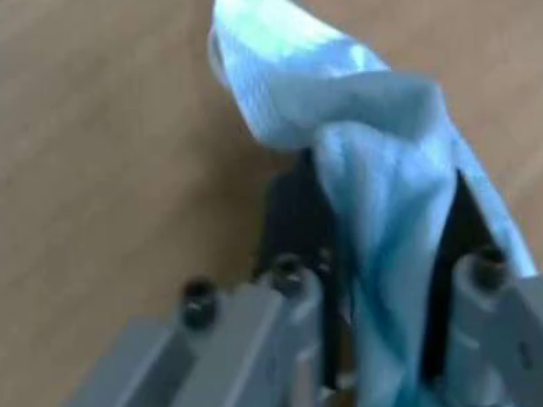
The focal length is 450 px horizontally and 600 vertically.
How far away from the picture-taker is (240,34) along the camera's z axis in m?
0.14

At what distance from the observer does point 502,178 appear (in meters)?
0.14

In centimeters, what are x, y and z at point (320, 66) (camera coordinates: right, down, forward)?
(1.5, -3.2, 13.4)

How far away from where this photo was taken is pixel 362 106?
0.12 m

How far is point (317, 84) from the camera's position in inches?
5.08

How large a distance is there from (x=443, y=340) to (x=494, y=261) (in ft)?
0.06

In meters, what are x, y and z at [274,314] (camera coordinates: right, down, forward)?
(0.001, 0.015, 0.081)

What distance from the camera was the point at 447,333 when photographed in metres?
0.10

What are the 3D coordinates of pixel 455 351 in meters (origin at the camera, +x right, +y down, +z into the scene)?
(0.040, 0.024, 0.094)

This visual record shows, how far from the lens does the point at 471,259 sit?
0.290 feet

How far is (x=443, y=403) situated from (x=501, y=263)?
0.101ft

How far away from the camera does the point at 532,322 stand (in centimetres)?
7.2

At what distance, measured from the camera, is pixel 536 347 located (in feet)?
0.23

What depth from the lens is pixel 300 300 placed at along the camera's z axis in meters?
0.09
